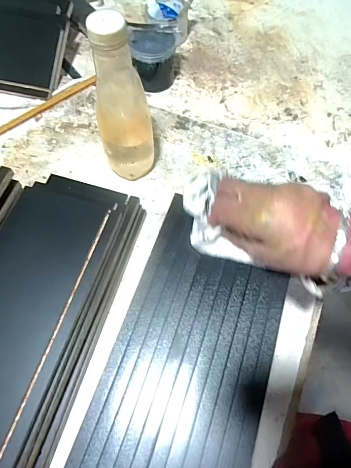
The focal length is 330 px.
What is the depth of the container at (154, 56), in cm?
60.2
